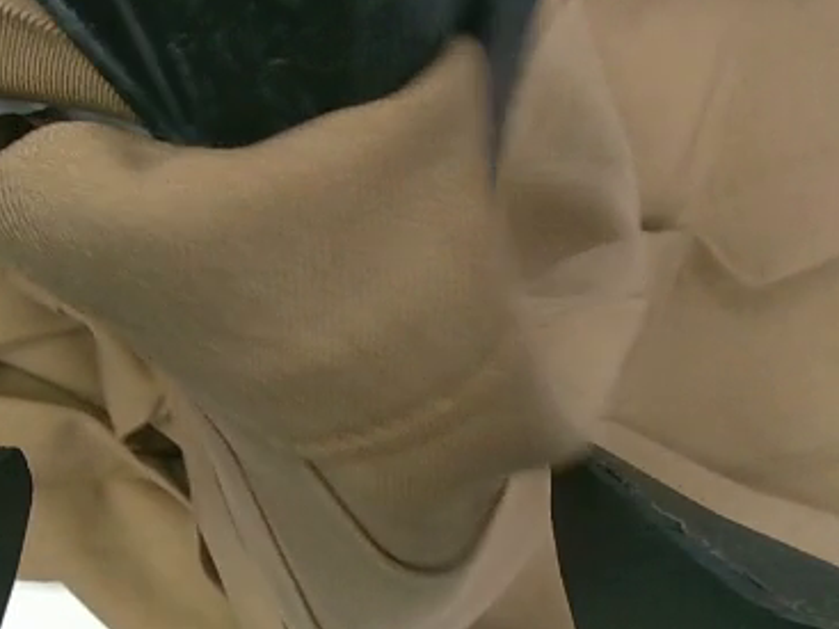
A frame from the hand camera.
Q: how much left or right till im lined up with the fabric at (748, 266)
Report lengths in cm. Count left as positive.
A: -14.0
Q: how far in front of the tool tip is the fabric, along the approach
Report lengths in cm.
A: 11.7
